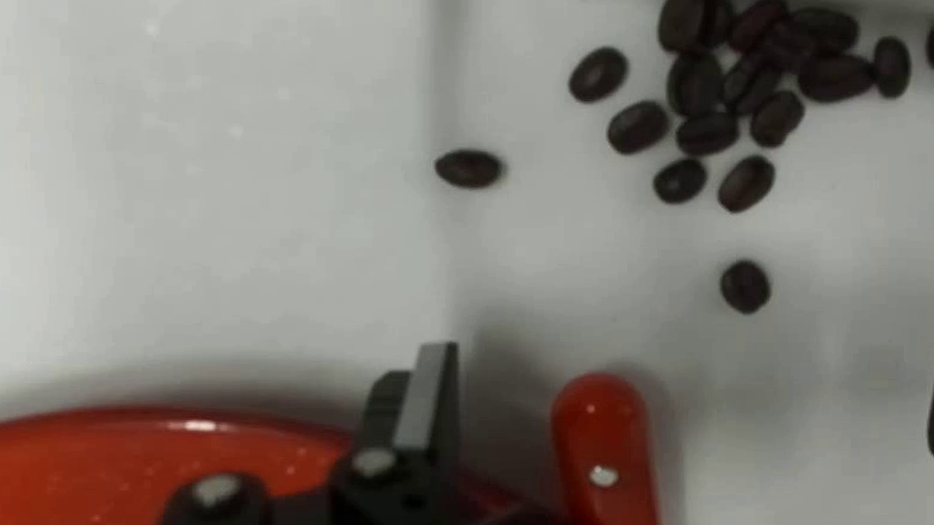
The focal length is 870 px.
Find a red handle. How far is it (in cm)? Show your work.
Position in the image: (605, 450)
Endpoints: (559, 485), (655, 474)
Apparent size = √((655 − 559)² + (485 − 474)²) = 97 px
Physical size ≈ 1.8 cm
Distance from the camera = focal length × physical size / apparent size = 870 × 1.8 / 97 = 16.1 cm
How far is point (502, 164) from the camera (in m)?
0.158
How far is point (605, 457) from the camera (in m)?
0.164
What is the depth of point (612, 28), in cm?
15.2
